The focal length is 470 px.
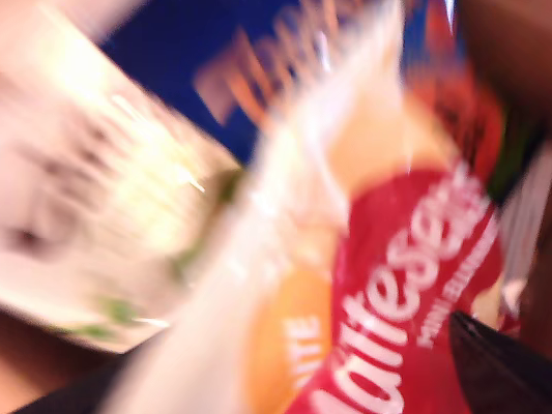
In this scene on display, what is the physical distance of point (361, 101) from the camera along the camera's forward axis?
0.487ft

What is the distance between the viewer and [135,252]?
153 millimetres

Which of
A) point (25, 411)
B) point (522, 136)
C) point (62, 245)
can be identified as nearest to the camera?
point (25, 411)

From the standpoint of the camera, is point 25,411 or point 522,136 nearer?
point 25,411

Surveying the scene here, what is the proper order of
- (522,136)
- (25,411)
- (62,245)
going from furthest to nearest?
1. (522,136)
2. (62,245)
3. (25,411)

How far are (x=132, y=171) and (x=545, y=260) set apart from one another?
0.563 ft

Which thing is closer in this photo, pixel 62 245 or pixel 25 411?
pixel 25 411

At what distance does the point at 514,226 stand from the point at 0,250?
7.70 inches

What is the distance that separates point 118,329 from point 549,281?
6.64 inches

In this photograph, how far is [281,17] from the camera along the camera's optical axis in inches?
6.09

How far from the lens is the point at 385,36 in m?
0.155

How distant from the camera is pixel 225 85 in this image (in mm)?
153

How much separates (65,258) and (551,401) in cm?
13.7

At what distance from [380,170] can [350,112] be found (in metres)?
0.020

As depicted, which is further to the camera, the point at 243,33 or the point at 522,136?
the point at 522,136

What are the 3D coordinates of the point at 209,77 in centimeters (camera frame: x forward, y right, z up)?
(15.3, -2.1, 4.1)

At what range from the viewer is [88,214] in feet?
0.498

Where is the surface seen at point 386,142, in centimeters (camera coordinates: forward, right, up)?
(14.9, 3.5, 2.1)

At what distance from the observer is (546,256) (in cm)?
19.9

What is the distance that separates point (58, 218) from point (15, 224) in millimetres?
13

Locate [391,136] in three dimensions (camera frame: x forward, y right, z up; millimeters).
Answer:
(149, 37, 23)

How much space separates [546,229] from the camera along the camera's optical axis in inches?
8.05

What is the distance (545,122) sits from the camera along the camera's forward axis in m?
0.215
